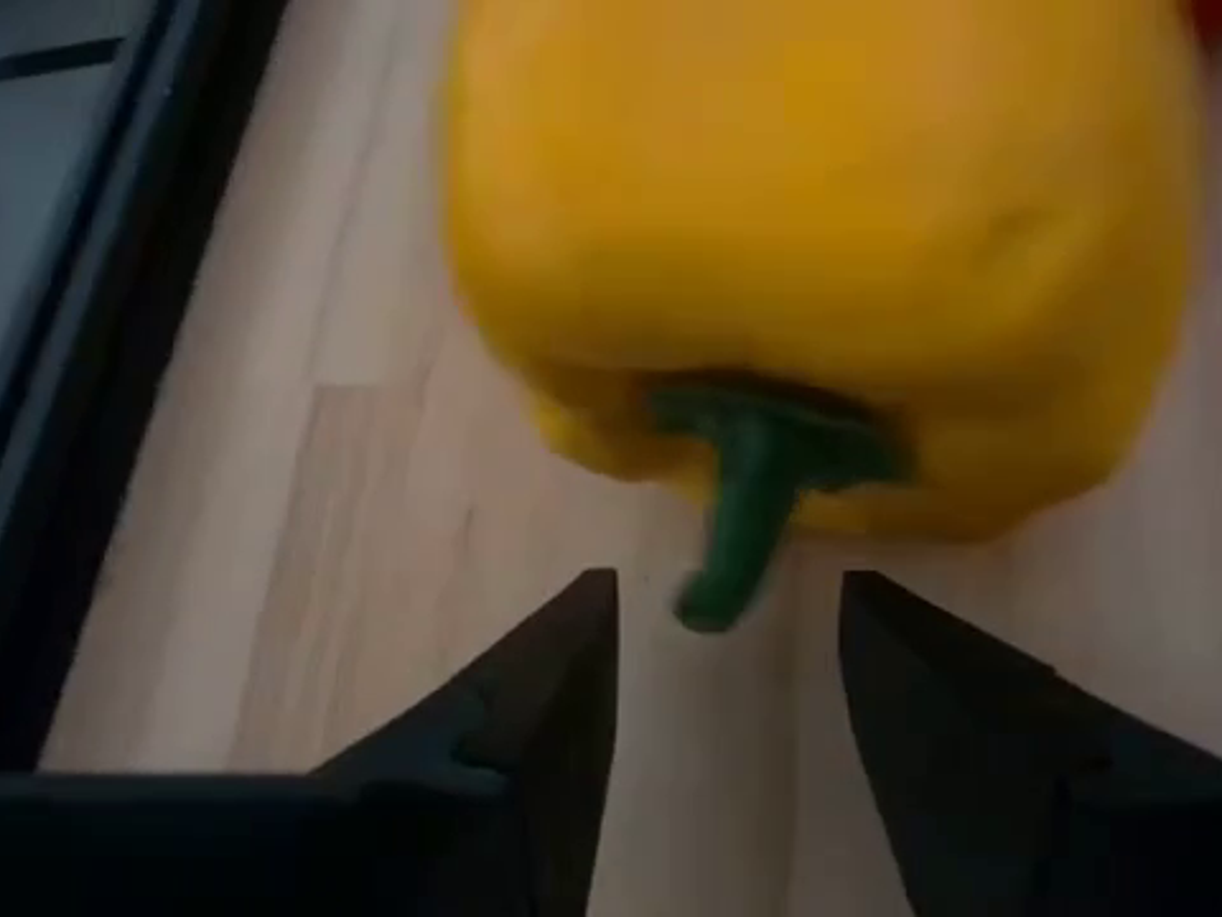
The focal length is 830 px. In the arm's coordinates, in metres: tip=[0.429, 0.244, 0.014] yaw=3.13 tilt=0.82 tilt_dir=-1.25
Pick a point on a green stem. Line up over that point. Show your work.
Green stem: at (744, 513)
Spot straight below the gripper: (757, 621)
Offset right in the picture ≈ 0.008 m
Offset up in the picture ≈ 0.004 m
Picture right, in the arm's axes = (cos(yaw), sin(yaw)) = (cos(3.13), sin(3.13)) = (-1.000, 0.012)
Picture up, in the arm's axes = (-sin(yaw), cos(yaw)) = (-0.012, -1.000)
Move = offset right × picture right + offset up × picture up = 0.008 × (-1.000, 0.012) + 0.004 × (-0.012, -1.000) = (-0.008, -0.004) m
New position = tip + move = (0.429, 0.244) + (-0.008, -0.004) = (0.421, 0.240) m
Distance to move = √((-0.008)² + (-0.004)²) = 0.009 m
Lined up before the move (within 0.02 m)? 0.009 < 0.02, so yes
